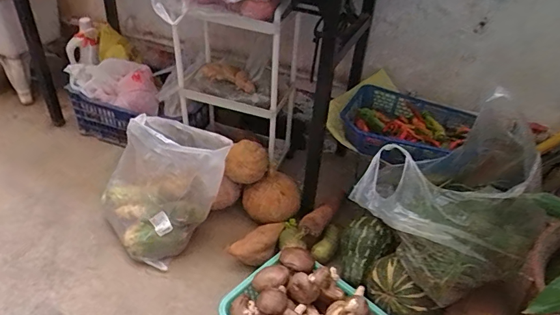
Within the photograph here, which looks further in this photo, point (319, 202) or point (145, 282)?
point (319, 202)

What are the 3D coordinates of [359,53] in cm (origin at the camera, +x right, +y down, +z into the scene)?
(21.7, -28.3, 112.7)

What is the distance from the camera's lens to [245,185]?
1.07 metres

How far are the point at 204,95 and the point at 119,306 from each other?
0.56m

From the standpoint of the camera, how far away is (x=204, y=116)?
133.5cm

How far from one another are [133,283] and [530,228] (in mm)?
844

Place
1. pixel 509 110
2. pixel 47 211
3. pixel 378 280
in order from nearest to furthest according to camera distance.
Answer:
pixel 378 280 → pixel 509 110 → pixel 47 211

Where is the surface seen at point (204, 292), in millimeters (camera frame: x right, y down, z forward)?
(-177, 315, 962)

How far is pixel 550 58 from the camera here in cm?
93.6

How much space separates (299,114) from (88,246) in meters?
0.75

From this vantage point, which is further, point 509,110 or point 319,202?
point 319,202

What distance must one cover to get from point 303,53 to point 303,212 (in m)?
0.44

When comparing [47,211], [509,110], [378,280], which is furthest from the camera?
[47,211]

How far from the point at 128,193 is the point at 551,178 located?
1.07 meters

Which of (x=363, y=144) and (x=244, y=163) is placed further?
(x=244, y=163)

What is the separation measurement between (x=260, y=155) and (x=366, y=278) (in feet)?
1.27

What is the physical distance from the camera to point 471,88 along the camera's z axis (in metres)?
1.07

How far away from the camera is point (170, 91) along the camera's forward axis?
50.14 inches

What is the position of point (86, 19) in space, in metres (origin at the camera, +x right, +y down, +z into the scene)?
(-0.672, -0.480, 1.439)

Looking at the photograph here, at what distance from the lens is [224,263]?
1.03 m

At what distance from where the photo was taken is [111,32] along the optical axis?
1341 mm

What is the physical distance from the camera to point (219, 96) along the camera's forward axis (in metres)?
1.09

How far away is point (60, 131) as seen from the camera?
137.6cm
